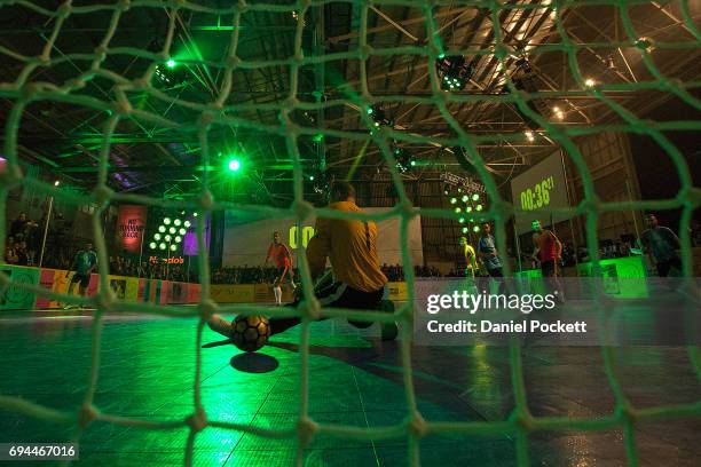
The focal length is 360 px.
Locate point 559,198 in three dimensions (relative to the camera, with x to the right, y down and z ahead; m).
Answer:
(7.94, -1.33, 13.67)

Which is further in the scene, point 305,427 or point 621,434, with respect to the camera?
point 621,434

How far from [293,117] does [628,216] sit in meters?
13.6

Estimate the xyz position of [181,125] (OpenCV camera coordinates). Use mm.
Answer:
(-635, -407, 1353)

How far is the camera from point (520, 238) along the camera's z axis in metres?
20.1

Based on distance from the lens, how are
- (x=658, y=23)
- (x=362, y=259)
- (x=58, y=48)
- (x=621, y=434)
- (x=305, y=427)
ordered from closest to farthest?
(x=305, y=427) → (x=621, y=434) → (x=362, y=259) → (x=58, y=48) → (x=658, y=23)

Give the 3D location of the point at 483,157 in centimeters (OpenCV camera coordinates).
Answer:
(655, -374, 1766)

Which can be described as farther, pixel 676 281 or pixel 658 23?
pixel 658 23

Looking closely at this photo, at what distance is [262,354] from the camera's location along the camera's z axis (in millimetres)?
2664

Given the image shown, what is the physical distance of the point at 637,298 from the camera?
9.55 m

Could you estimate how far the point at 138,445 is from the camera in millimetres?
1166

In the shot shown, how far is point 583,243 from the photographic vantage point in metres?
16.8

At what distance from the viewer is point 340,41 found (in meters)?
9.06

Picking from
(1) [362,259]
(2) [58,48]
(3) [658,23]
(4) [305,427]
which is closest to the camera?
(4) [305,427]

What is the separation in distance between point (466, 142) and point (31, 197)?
53.7 ft

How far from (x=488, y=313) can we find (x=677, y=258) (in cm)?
304

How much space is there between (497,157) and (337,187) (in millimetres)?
17809

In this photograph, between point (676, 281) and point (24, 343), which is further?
point (676, 281)

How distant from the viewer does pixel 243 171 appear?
14.1 m

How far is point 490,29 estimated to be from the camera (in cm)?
1032

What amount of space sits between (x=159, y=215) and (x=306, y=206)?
62.0 ft

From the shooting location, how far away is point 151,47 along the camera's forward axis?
7633 mm

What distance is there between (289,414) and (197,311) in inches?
24.6
